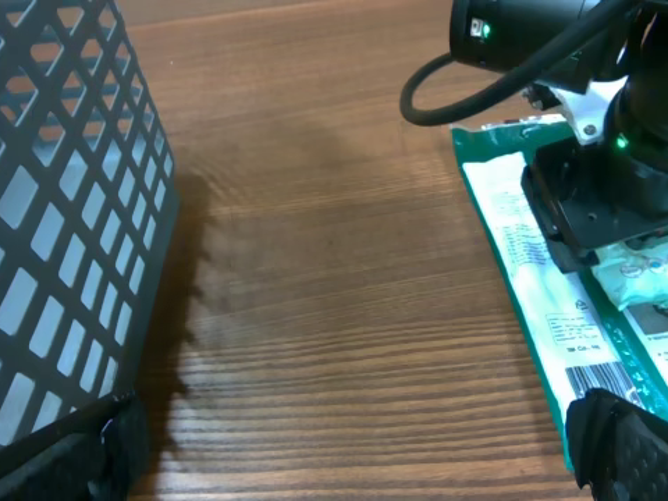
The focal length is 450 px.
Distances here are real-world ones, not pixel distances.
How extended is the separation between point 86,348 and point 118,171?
0.349 feet

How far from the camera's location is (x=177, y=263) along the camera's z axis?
0.377 metres

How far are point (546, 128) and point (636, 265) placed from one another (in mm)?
185

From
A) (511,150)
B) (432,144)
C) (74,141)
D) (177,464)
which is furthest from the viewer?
(432,144)

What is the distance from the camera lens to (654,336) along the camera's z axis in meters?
0.274

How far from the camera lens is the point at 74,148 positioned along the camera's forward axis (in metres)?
0.235

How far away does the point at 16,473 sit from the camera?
65 mm

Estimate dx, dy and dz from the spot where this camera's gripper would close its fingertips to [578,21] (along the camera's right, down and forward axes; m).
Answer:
(0.079, -0.113, 0.055)

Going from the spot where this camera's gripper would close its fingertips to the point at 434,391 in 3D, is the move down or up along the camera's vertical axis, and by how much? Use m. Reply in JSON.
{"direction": "down", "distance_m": 0.057}

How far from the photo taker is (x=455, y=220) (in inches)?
14.43

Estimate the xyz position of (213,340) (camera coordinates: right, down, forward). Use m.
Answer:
(-0.086, 0.065, 0.331)

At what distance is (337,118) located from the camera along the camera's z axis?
18.26 inches

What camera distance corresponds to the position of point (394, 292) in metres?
0.334

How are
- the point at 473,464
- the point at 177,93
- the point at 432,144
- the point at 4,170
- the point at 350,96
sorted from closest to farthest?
the point at 4,170, the point at 473,464, the point at 432,144, the point at 350,96, the point at 177,93

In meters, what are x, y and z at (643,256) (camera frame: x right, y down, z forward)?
(0.188, 0.004, 0.260)

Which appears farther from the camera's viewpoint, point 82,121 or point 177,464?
point 177,464

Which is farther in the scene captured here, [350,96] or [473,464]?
[350,96]

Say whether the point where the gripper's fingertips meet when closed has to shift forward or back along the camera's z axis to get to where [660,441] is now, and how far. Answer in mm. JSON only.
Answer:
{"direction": "back", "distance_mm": 28}

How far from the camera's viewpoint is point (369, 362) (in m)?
0.305

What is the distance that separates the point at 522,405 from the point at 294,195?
0.249 meters

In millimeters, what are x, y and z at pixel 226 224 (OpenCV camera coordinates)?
(-92, -22, 396)

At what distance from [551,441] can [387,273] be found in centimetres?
15.7

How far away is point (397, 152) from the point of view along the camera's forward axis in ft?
1.388

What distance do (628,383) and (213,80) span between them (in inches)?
19.90

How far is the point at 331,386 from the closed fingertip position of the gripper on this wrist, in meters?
0.211

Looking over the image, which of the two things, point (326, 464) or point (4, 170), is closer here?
point (4, 170)

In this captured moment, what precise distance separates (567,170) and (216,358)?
0.255 m
